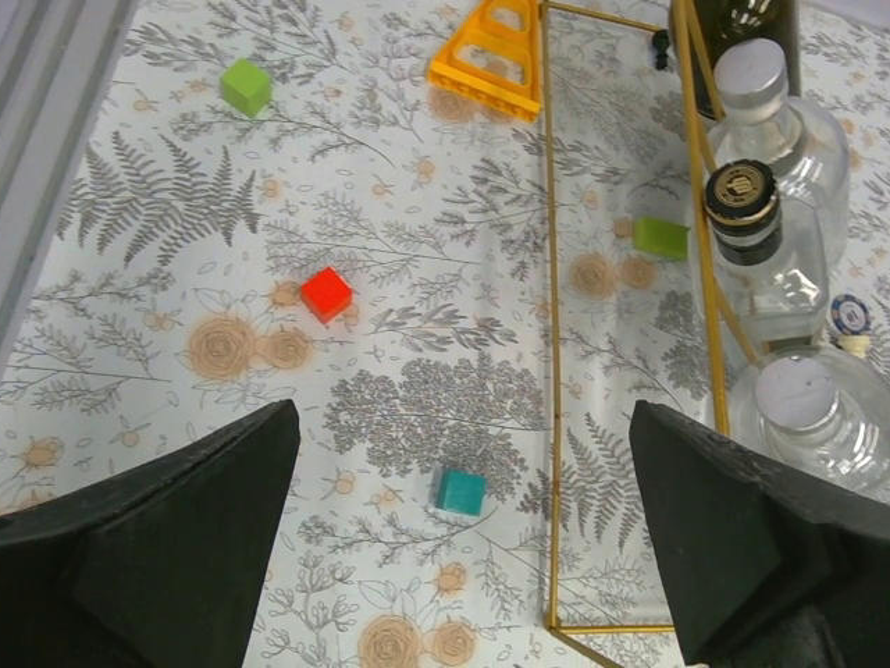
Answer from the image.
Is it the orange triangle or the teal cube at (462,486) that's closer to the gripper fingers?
the teal cube

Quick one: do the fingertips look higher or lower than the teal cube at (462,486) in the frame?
higher

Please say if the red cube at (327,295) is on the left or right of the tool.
left

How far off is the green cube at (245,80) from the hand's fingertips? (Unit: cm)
37.6 cm

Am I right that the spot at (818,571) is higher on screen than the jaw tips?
no

